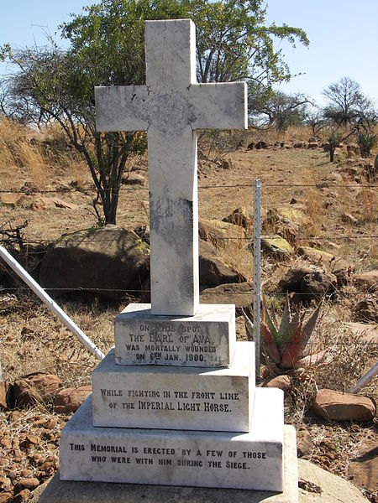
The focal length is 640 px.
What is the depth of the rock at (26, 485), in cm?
369.9
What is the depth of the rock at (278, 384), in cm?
471.9
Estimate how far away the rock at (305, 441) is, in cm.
410.5
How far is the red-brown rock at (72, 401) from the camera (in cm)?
463.3
